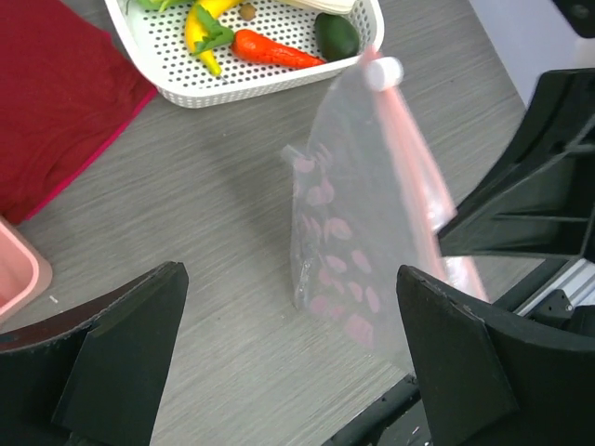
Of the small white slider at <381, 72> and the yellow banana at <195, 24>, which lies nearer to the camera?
the small white slider
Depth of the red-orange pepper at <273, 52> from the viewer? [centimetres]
approx. 51.6 centimetres
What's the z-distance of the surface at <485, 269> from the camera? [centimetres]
approx. 62.0 centimetres
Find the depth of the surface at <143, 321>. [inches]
approx. 4.2 inches
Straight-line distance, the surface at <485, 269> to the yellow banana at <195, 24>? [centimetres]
approx. 58.9 centimetres
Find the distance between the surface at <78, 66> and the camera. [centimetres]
approx. 43.1 centimetres
